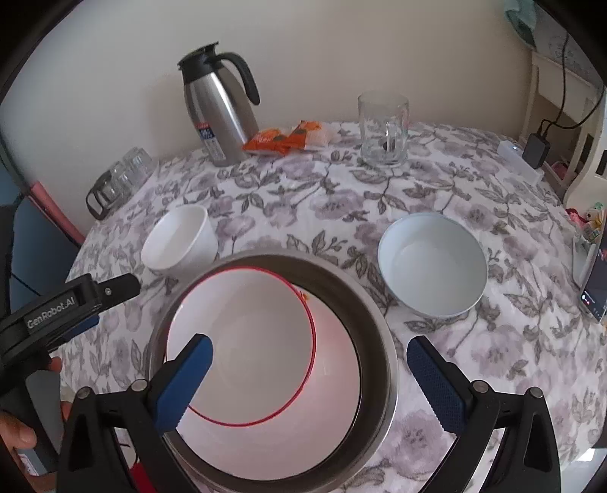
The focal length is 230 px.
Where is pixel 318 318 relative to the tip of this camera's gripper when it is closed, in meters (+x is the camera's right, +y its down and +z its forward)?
(0.008, 0.005, 0.060)

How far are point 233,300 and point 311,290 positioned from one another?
0.221 ft

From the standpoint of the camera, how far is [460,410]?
2.15 inches

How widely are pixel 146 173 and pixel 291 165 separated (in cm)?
47.2

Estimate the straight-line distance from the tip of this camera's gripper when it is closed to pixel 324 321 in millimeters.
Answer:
59

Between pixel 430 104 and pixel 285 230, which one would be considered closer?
pixel 285 230

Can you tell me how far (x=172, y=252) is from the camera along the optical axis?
1.090 feet

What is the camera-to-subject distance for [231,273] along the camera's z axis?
0.172 metres

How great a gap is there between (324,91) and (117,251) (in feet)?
1.976

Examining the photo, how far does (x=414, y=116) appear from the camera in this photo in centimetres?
43.4

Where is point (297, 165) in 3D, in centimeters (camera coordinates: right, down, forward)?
(-1.8, -17.9, 38.1)

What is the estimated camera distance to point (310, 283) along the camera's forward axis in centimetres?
20.6

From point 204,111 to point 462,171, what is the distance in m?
0.490

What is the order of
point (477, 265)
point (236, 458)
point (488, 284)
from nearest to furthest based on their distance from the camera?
point (236, 458) < point (477, 265) < point (488, 284)

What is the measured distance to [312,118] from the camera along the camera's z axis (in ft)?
1.596

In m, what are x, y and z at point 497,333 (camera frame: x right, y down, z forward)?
(0.209, 0.073, 0.186)

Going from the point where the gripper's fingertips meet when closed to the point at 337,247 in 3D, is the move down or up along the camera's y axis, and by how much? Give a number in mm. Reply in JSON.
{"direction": "up", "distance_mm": 62}

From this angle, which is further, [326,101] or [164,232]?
[326,101]

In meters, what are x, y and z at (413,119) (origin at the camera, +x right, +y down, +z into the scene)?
(0.257, -0.359, 0.440)

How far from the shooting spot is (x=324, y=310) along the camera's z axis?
7.46 inches

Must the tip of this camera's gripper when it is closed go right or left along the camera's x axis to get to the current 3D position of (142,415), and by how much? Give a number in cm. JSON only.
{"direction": "left", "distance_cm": 5.2}

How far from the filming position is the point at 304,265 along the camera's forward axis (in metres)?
0.213

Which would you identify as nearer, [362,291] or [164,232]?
[362,291]

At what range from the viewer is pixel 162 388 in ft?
0.206

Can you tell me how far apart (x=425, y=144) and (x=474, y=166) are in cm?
10.7

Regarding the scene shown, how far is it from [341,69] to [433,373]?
0.564m

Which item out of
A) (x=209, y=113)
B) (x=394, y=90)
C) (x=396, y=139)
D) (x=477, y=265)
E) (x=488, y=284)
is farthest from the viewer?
(x=394, y=90)
